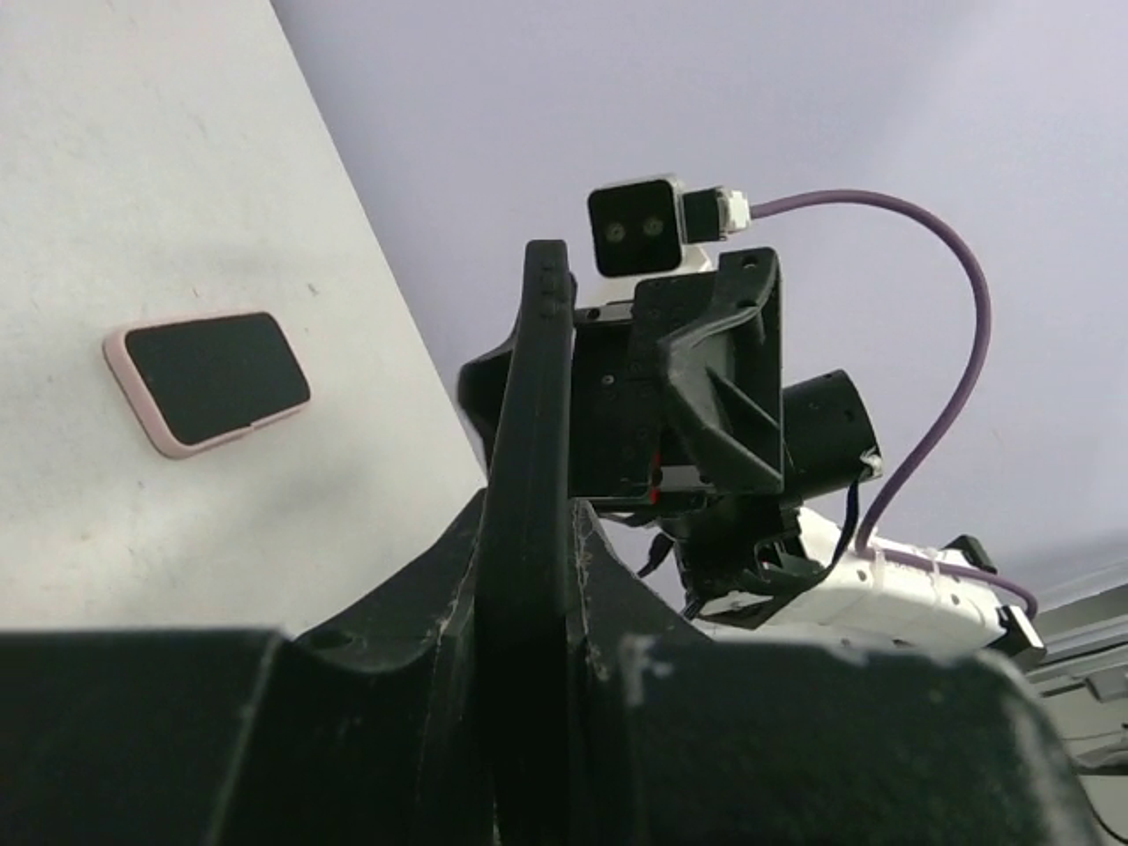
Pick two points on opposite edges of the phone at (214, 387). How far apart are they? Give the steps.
Real size ≈ 7.5 cm
Edges: (186, 322), (236, 438)
Size in the image = √((236 - 186)² + (438 - 322)²) = 126 px
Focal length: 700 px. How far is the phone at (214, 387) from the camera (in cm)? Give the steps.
Depth = focal length · real size / size in the image = 700 · 7.5 / 126 = 41.7 cm
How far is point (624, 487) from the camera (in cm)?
25.6
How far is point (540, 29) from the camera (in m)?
0.73
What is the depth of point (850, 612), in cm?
43.2
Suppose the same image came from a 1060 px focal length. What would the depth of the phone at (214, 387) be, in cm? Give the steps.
Depth = focal length · real size / size in the image = 1060 · 7.5 / 126 = 63.1 cm
